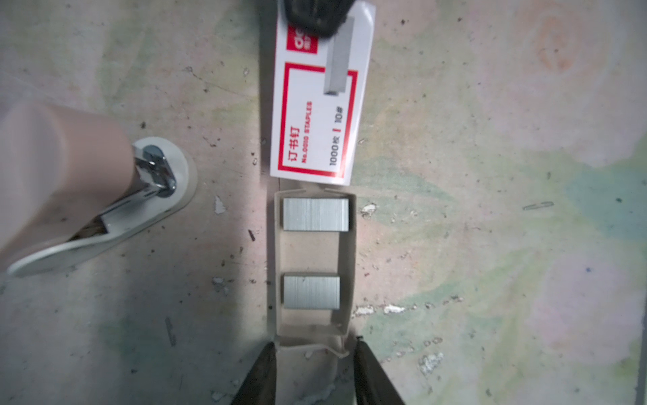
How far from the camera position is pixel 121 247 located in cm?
9.7

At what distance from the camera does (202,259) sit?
0.318 feet

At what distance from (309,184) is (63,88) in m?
0.110

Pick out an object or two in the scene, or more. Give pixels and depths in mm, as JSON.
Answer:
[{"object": "beige tray", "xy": [312, 252], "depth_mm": 96}, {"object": "flowered table", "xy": [491, 140], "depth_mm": 95}, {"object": "red-and-white sleeve", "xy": [315, 134], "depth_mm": 80}, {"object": "staples", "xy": [315, 215], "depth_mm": 91}, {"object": "stapler", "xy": [115, 225], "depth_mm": 88}]

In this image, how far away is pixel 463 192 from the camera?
9.5cm

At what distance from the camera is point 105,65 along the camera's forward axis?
3.74 inches

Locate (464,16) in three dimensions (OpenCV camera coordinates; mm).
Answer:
(61, -78, 93)

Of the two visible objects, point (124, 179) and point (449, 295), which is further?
point (449, 295)

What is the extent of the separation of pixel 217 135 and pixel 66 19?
7.6 cm

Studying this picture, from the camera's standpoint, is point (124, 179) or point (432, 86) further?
point (432, 86)

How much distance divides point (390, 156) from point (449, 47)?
4.8 cm

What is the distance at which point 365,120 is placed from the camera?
95 mm

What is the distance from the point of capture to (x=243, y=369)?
0.322 feet

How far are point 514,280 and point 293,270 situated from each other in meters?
0.094

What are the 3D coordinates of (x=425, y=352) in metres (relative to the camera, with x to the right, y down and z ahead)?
(0.048, 0.053, 0.097)

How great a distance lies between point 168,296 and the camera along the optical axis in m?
0.098

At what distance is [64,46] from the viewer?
3.73 inches
